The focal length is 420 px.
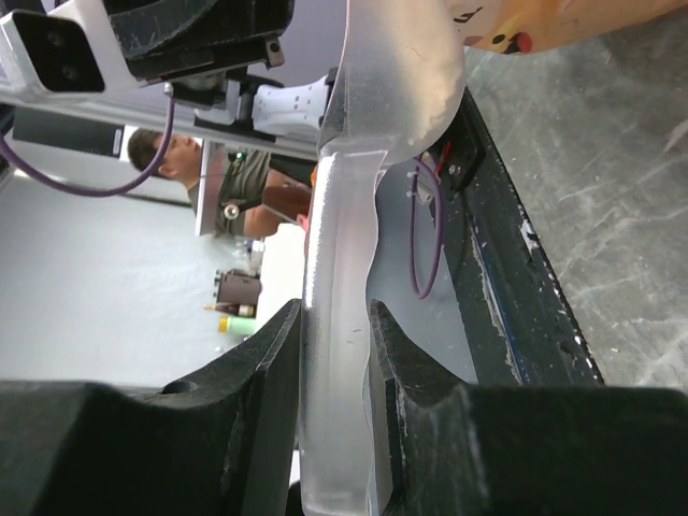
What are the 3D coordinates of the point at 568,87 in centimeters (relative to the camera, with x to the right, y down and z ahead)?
(16.2, -12.6, 31.4)

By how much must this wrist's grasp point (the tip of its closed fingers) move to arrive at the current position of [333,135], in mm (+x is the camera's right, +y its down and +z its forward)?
(-1, -63, 6)

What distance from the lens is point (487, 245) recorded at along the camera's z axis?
0.388 meters

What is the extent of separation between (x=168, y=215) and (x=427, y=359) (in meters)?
3.426

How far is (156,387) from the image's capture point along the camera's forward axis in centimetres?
237.4

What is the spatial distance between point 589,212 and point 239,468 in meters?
0.282

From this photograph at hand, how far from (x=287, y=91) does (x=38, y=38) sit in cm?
34.4

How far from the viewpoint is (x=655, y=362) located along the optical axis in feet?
0.713

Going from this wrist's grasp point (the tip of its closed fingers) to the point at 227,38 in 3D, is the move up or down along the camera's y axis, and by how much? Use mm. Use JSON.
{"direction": "up", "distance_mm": 151}

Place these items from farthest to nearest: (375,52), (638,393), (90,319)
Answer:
(90,319), (375,52), (638,393)

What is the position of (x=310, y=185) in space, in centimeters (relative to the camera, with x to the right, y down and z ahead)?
(-8.9, -15.0, 90.4)

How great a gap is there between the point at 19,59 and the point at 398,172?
0.512 m

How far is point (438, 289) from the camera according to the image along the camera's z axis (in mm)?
472

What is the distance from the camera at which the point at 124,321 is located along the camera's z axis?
254.8cm

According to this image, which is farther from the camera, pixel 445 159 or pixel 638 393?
pixel 445 159

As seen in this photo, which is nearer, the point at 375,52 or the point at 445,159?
the point at 375,52

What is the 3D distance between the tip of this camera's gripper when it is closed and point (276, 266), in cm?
251.8

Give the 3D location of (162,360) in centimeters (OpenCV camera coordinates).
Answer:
(-111.9, 62.0, 248.9)

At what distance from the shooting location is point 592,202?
27.5 cm

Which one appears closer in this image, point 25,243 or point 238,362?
point 238,362

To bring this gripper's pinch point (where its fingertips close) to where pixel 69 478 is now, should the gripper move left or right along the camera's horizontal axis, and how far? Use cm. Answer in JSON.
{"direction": "left", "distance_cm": 1.6}

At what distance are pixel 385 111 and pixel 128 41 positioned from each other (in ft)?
0.579

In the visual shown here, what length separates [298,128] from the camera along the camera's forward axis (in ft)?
1.831

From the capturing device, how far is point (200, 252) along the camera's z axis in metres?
3.074

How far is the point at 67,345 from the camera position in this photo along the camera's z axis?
7.723ft

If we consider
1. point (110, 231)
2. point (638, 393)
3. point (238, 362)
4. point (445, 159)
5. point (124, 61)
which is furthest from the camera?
point (110, 231)

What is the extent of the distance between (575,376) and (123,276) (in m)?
2.961
